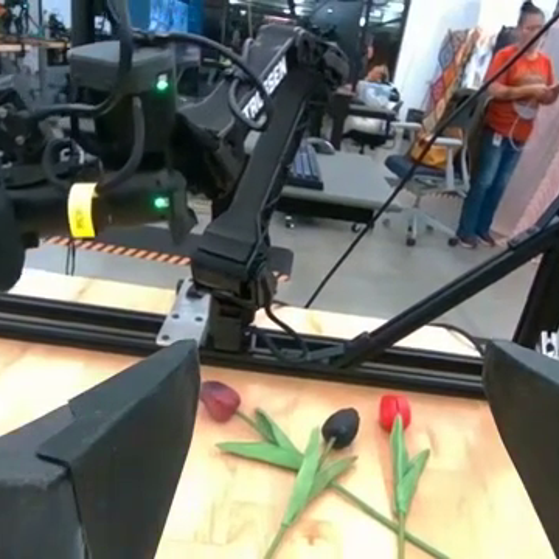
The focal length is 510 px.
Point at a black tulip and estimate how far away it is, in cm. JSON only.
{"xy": [340, 429], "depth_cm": 49.7}
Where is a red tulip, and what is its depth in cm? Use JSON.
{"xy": [395, 406], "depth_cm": 54.3}
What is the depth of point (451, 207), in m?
4.354
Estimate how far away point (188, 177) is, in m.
0.424
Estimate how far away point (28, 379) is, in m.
0.529
